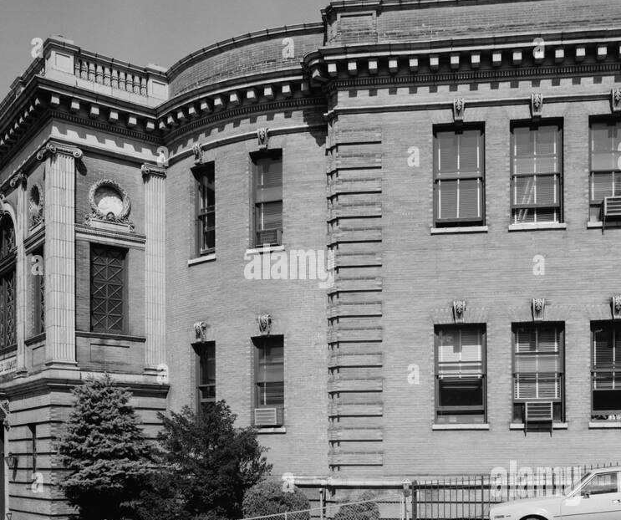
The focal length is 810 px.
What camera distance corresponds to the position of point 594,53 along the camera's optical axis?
21344 millimetres

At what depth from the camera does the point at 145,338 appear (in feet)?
83.9

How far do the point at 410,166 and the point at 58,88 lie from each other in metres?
10.8

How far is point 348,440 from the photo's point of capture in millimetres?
20913

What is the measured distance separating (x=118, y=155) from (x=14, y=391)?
27.3 feet

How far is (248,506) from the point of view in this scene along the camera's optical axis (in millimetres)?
20563

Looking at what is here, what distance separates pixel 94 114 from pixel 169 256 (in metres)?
4.98

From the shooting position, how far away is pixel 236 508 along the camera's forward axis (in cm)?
2087

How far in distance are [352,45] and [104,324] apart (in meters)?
11.3

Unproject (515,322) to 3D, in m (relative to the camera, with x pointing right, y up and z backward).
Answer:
(5.30, -1.62, -21.08)

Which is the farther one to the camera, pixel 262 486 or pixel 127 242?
pixel 127 242

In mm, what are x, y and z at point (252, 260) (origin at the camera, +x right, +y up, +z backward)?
(-1699, -20, -23718)

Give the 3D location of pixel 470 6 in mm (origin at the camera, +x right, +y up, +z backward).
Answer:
(4337, 6859, -22512)

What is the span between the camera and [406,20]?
74.3 ft

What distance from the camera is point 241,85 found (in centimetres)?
2398

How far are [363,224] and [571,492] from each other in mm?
9096

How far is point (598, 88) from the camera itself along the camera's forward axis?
847 inches

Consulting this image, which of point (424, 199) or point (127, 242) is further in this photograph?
point (127, 242)

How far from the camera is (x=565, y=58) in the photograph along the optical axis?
21429 millimetres

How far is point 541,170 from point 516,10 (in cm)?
442
